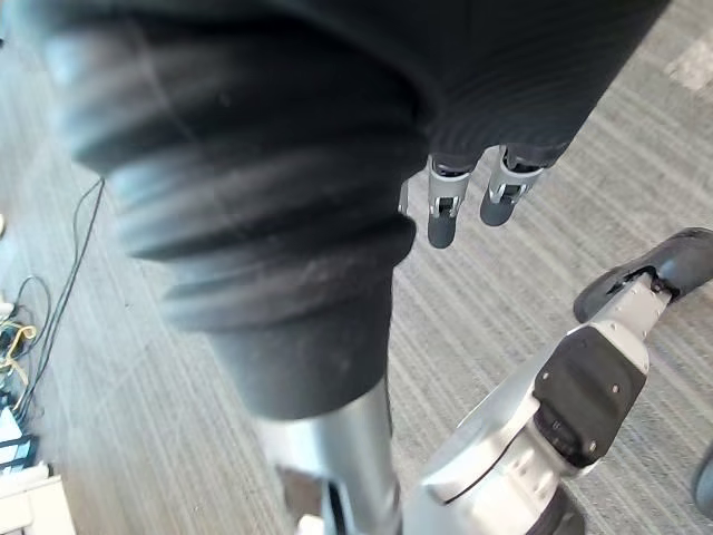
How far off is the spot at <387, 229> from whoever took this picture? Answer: 6.3 cm.
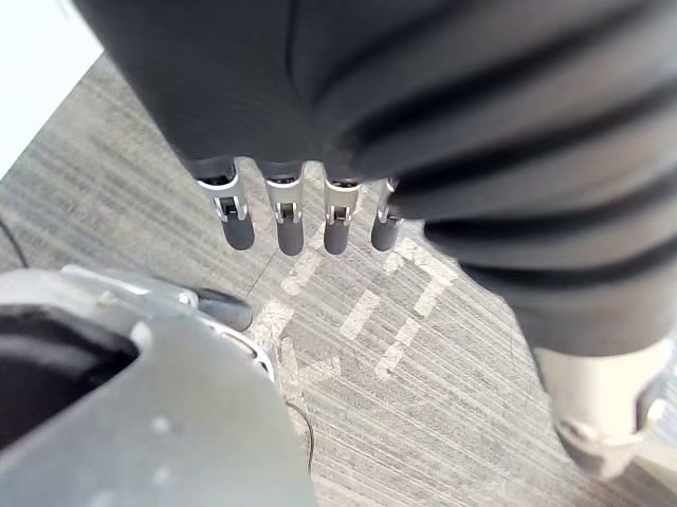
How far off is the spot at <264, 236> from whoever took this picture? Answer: 63.5 cm.
